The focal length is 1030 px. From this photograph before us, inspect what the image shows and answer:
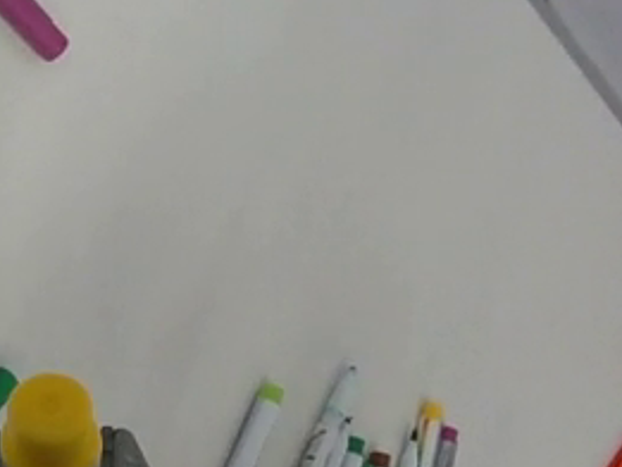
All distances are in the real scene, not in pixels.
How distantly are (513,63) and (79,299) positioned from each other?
0.31 meters

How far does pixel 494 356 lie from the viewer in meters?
0.57

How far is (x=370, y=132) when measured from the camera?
0.50 m

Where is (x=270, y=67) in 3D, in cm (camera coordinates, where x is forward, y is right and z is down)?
(44.8, -1.9, -6.9)

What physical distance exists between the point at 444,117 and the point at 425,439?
0.519 ft

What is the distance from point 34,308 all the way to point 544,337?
0.34 m

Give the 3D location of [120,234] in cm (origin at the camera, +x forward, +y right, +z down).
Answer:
(38.3, -7.2, 0.0)

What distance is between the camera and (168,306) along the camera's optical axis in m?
0.40

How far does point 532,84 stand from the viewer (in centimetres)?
60.2

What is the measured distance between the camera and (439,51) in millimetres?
539

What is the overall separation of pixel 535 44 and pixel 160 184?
282mm

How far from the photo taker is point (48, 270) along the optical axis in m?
0.36

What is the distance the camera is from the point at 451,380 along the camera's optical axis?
1.767ft

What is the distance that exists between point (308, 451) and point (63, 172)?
0.553 feet

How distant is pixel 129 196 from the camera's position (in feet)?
1.27

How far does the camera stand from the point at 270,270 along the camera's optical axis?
1.453 feet

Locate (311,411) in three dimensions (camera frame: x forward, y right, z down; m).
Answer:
(0.458, -0.001, 0.078)
